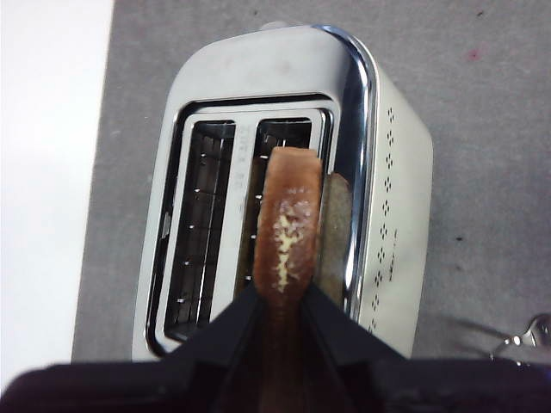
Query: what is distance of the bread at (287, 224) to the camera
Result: approx. 103 mm
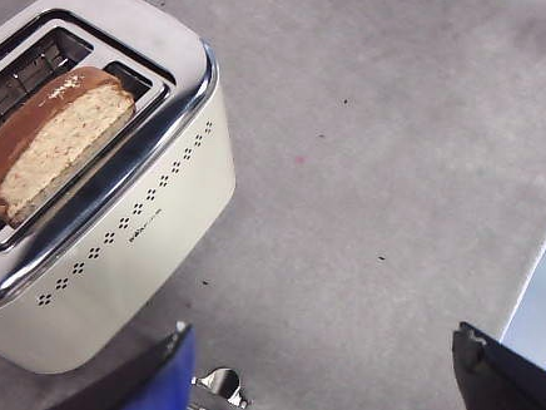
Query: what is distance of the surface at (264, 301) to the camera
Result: approx. 516 mm
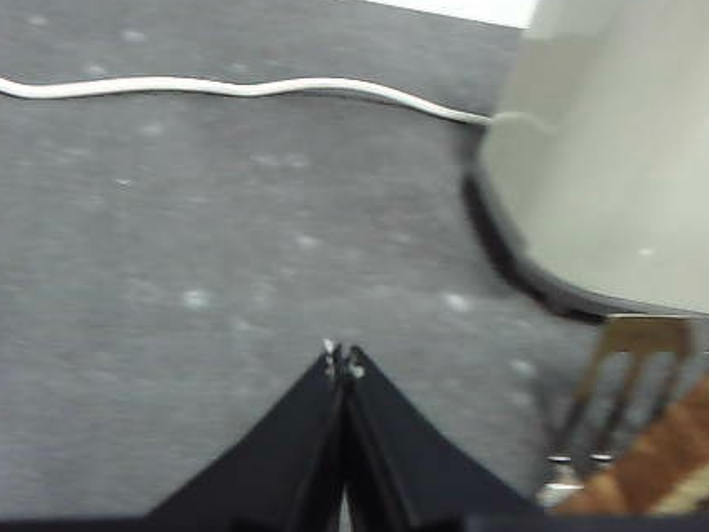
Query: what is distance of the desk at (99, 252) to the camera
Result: approx. 335 mm
